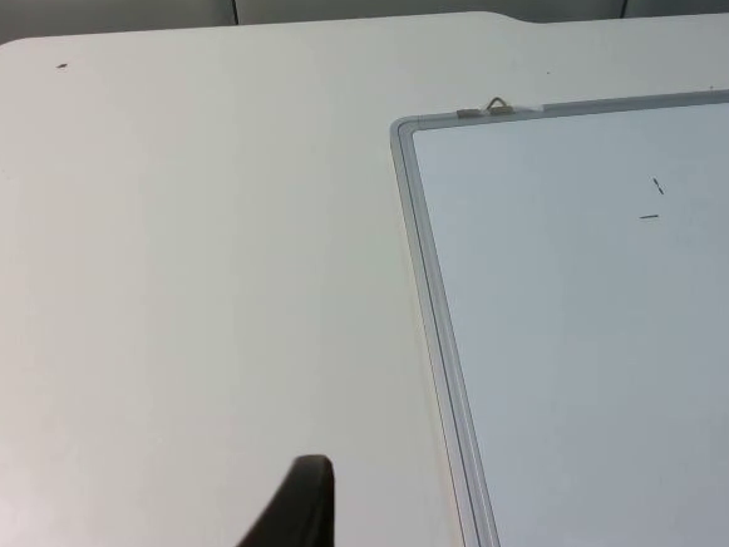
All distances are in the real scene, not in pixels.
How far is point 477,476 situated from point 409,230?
19.5 centimetres

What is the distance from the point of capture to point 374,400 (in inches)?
17.96

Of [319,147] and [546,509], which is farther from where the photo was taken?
[319,147]

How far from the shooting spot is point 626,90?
26.02 inches

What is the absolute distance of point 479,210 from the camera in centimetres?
55.8

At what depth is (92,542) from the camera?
0.404m

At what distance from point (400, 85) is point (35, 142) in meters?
0.309

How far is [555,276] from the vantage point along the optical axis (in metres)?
0.512

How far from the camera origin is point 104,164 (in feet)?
2.025

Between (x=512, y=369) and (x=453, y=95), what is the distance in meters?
0.294

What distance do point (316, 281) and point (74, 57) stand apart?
0.376m

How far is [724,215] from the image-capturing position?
54.2cm

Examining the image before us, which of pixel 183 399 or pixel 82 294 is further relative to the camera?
pixel 82 294

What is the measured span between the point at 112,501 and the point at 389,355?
0.586ft

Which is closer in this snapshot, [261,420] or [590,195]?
[261,420]

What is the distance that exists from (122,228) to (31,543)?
237 mm

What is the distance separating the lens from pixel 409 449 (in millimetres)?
433

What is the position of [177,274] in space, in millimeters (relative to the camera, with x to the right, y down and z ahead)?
(-129, 0, 534)

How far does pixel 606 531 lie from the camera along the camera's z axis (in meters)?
0.395

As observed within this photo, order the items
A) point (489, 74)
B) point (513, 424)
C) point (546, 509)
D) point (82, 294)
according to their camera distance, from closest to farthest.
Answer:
1. point (546, 509)
2. point (513, 424)
3. point (82, 294)
4. point (489, 74)

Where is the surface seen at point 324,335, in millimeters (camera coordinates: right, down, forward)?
(-26, 40, 491)

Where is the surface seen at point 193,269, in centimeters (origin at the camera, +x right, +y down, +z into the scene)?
(-11.8, -0.3, 53.6)

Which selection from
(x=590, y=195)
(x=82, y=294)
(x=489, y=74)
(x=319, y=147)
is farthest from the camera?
(x=489, y=74)
